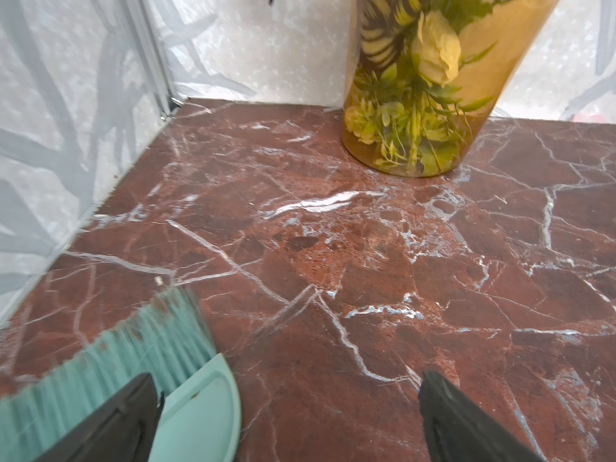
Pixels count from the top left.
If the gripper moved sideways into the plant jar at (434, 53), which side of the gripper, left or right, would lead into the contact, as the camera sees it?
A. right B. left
A. right

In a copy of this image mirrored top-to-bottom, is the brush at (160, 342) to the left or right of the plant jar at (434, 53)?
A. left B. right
A. left

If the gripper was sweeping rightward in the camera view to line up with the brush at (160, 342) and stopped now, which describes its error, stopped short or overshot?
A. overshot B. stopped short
A. overshot

